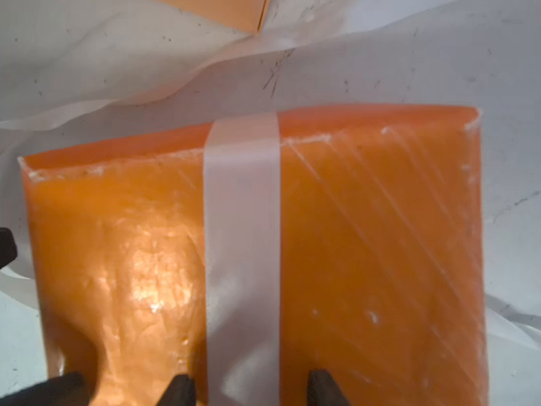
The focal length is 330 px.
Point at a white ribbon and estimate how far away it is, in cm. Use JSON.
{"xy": [241, 150], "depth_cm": 8.9}
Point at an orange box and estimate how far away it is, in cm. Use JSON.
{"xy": [381, 166], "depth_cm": 8.7}
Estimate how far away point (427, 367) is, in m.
0.09
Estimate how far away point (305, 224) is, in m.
0.09
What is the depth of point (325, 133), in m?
0.09
